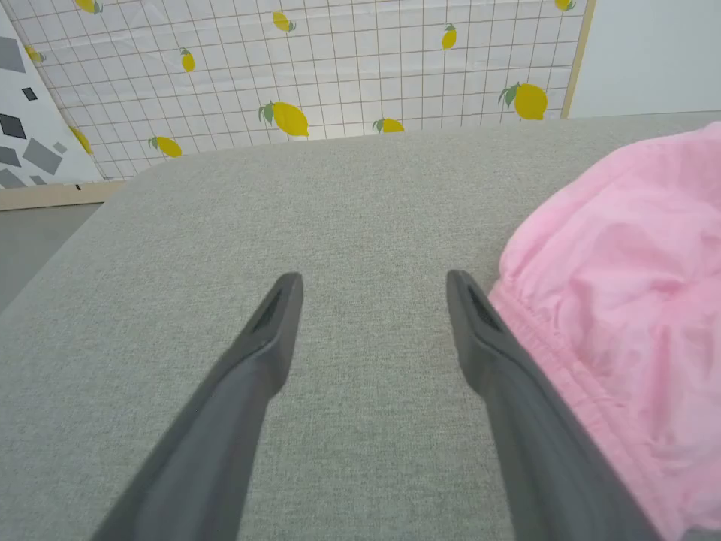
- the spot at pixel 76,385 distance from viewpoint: 21.2 centimeters.
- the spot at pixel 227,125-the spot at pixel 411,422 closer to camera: The spot at pixel 411,422.
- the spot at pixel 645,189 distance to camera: 20.3 centimeters.
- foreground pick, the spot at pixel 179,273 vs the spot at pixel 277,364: The spot at pixel 277,364.
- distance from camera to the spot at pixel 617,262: 17.6 centimeters.
